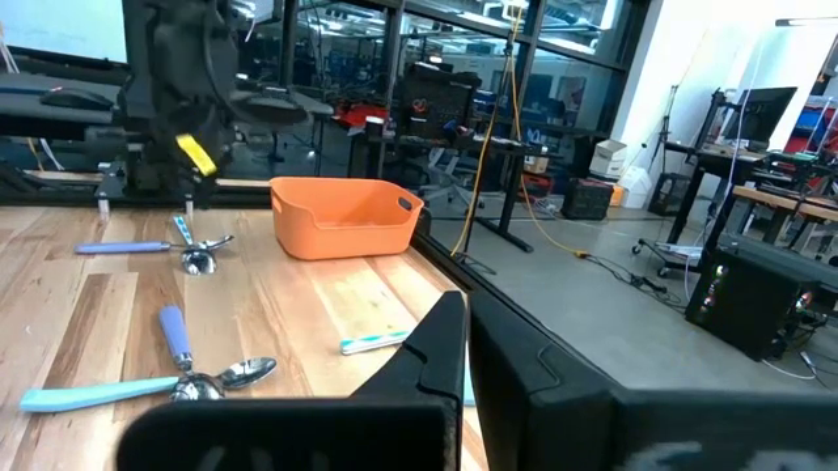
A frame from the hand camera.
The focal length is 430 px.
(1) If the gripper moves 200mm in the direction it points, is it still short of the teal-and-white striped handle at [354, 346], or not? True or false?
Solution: true
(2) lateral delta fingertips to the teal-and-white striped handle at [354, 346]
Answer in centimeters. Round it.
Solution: Lining my fingers up with the teal-and-white striped handle at [354, 346] takes a sideways move of 8cm to the left.
